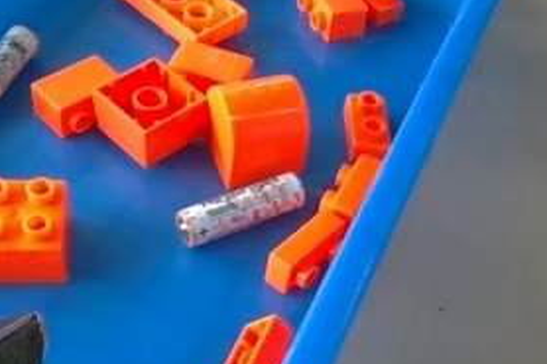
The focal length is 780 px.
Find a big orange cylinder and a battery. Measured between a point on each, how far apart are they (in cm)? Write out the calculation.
Big orange cylinder: pixel (260, 122), depth ≈ 26.8 cm
Battery: pixel (235, 211), depth ≈ 26.4 cm
Offset across the image ≈ 3.2 cm
Depth offset = 26.8 - 26.4 = 0.4 cm
Straight-line distance = √(offset across the image² + depth offset²) = √(3.2² + 0.4²) = 3.2 cm
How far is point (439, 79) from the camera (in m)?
0.247
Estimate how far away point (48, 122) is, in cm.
29.2
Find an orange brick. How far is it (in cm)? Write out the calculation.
Pixel: (16, 241)
Opposite edges: (16, 180), (16, 282)
Apparent size = 282 - 180 = 102 px
True size ≈ 3.4 cm
Depth = focal length · true size / apparent size = 780 · 3.4 / 102 = 26.0 cm
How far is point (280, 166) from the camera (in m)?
0.282
